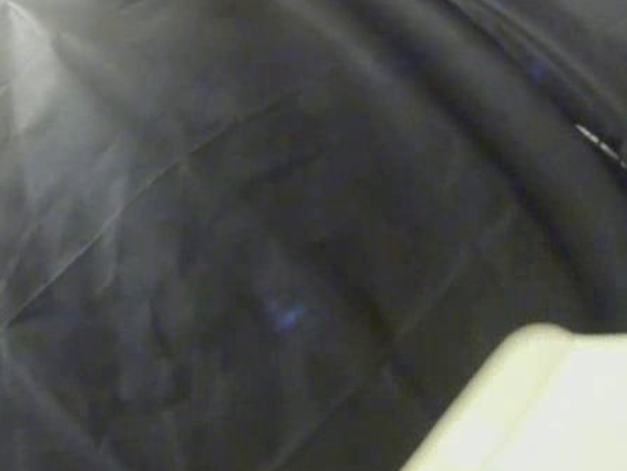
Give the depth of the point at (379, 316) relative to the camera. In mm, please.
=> Around 556 millimetres
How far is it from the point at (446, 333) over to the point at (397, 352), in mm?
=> Around 75 millimetres
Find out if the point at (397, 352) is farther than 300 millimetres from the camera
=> Yes
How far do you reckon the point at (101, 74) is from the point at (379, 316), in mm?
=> Around 569 millimetres
